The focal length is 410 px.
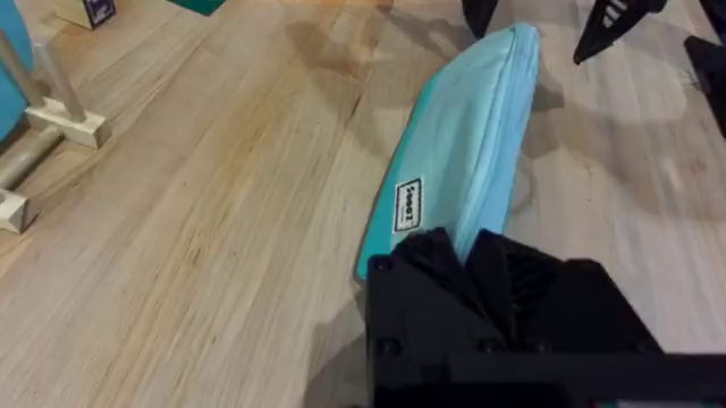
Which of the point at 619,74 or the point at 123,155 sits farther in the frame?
the point at 619,74

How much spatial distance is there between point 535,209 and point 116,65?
1.098 feet

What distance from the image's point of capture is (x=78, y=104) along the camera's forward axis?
24.6 cm

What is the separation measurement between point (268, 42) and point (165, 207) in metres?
0.18

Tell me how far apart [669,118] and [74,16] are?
561 mm

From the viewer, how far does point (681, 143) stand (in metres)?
0.42

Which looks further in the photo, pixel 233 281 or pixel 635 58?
pixel 635 58

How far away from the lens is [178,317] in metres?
0.22

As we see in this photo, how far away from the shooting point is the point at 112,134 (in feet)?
0.89

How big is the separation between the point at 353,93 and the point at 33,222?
0.773 ft

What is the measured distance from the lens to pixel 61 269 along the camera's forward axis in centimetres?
21.8

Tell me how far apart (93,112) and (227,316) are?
0.565 feet

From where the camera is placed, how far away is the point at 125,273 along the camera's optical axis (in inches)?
8.83

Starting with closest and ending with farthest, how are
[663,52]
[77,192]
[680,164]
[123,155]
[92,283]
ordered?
[92,283]
[77,192]
[123,155]
[680,164]
[663,52]

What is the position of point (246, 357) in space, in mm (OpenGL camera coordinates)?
(-59, -78, -215)

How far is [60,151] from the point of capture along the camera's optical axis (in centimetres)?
25.6

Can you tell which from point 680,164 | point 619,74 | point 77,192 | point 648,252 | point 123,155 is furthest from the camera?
point 619,74

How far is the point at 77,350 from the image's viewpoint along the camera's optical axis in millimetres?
200

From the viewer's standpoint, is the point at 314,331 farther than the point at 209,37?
No

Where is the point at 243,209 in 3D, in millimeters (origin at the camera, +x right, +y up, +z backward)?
(-74, -1, -263)

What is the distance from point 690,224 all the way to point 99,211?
1.469ft

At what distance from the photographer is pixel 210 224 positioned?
252 millimetres

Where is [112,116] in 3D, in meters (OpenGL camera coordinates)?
(-0.167, 0.062, -0.280)
